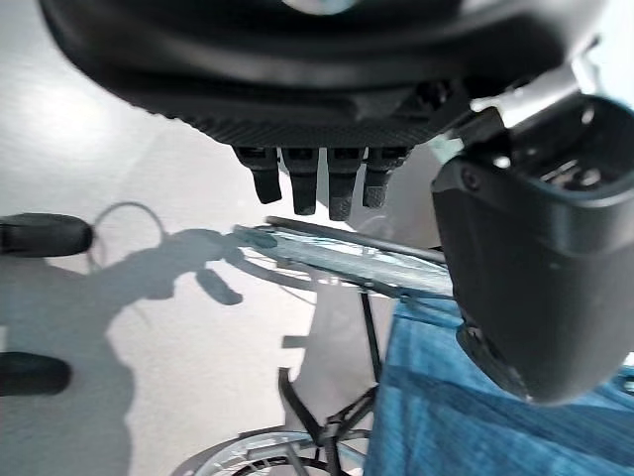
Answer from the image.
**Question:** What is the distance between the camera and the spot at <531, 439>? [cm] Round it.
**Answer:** That's 32 cm.

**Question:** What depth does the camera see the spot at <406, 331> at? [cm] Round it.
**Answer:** Roughly 50 cm.

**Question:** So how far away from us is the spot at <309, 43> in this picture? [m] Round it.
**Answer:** 0.04 m or so.

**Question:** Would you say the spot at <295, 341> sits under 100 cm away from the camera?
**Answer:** yep

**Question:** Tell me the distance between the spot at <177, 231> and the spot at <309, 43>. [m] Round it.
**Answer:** It's about 0.63 m.

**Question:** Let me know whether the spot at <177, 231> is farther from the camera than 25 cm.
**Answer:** yep

